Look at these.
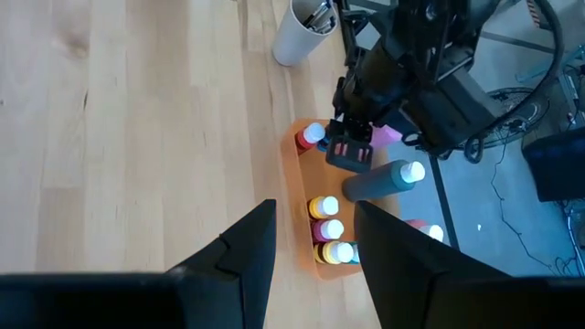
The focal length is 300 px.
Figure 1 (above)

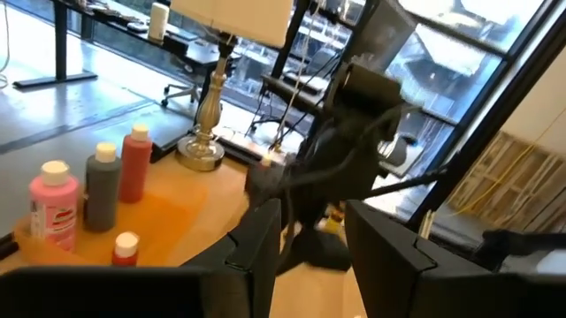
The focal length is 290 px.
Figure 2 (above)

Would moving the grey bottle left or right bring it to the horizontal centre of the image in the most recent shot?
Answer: right
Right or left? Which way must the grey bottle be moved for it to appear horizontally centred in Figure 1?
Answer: left
